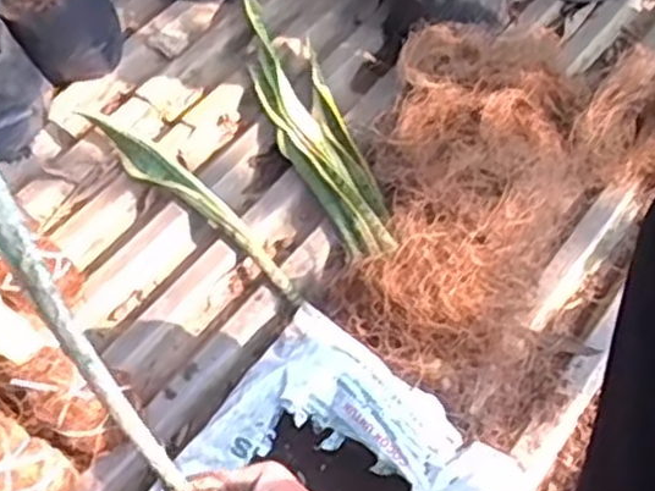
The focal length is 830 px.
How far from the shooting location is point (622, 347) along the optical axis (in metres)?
0.464

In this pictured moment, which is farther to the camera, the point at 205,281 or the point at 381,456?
the point at 205,281

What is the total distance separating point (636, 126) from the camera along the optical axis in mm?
886

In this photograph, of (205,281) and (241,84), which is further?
(241,84)

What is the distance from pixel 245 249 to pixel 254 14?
0.355 meters

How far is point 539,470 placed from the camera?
776 millimetres

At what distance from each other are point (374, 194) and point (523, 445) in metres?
0.324

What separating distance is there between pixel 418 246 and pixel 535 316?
0.518ft

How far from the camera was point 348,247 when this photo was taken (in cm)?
91.8

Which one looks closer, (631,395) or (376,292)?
(631,395)

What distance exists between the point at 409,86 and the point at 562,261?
0.266 meters

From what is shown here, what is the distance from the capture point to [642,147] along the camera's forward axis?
903 mm

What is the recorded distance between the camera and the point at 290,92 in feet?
3.457

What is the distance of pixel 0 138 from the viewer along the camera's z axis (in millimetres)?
1023

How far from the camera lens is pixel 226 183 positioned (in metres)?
1.021

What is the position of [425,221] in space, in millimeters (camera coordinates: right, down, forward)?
(101, -24, 842)

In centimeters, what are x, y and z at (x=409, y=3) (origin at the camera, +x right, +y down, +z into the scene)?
(10.3, -29.7, 102.2)

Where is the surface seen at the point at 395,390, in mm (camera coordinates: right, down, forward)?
(65, 136, 775)

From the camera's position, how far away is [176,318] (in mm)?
928

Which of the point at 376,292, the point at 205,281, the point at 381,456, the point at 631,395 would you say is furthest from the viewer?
the point at 205,281

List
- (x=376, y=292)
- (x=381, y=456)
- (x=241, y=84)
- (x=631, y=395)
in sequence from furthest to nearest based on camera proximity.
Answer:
(x=241, y=84), (x=376, y=292), (x=381, y=456), (x=631, y=395)

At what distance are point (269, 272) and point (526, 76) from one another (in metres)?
0.365

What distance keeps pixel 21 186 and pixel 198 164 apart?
0.202 meters
